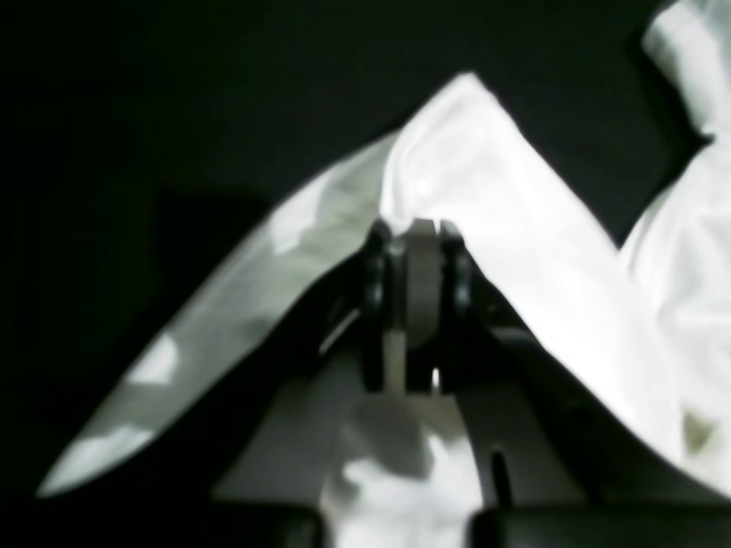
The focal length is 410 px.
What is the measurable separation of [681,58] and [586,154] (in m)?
0.082

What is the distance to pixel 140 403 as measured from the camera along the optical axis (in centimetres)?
15.2

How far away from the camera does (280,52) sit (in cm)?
19.1

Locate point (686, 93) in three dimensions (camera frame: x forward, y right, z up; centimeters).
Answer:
(20.5, 17.4, 9.8)

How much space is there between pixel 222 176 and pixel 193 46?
62 millimetres

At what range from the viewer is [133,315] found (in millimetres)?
162

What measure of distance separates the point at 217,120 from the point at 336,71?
5.6 cm

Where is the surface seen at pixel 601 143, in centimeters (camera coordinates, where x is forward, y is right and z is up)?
(19.5, 11.8, 6.5)

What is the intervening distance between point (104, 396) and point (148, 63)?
134 millimetres

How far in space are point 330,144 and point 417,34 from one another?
0.244 ft

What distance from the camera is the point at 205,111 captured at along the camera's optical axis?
0.595 ft

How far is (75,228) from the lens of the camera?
0.546 feet

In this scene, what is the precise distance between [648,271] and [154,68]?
23.6 centimetres

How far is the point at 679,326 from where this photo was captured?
0.176 m

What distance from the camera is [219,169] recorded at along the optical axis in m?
0.177

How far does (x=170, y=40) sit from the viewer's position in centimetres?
18.7

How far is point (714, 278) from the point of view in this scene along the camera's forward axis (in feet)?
0.599

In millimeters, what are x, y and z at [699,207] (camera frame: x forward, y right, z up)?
(191, 169, 34)
